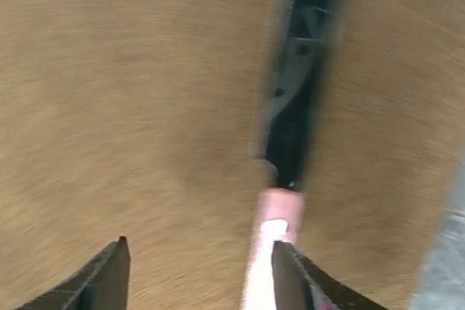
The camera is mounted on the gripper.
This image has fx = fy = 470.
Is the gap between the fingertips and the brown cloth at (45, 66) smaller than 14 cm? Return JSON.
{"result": true}
